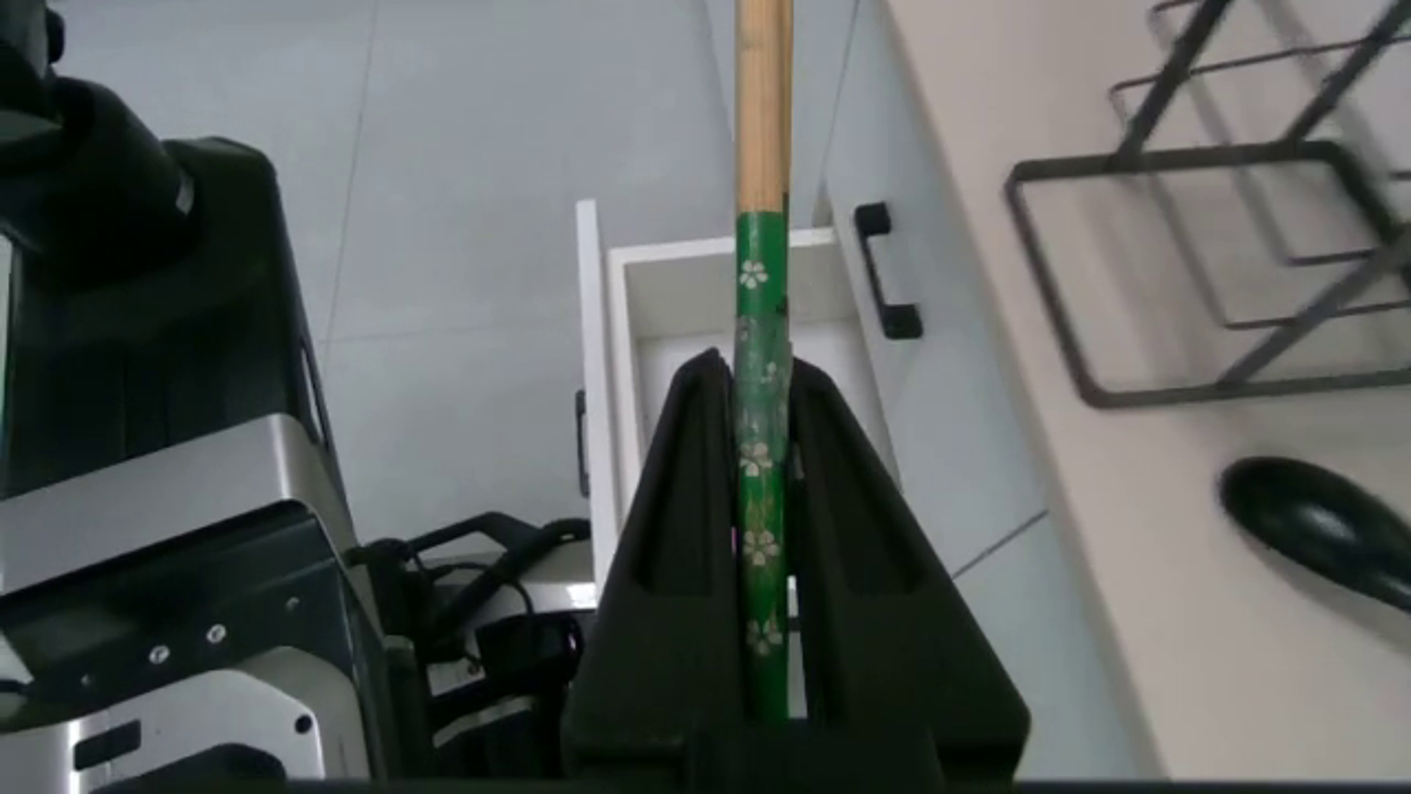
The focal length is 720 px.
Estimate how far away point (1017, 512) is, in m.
0.342
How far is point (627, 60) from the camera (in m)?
1.440
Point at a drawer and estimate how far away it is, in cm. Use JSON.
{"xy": [966, 473], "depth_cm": 40.4}
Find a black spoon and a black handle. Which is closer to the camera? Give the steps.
Black spoon: pixel (1301, 508), depth ~ 23.8 cm
Black handle: pixel (898, 316), depth ~ 45.5 cm
Comparison: 23.8 < 45.5
Answer: black spoon
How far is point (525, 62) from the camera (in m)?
1.499
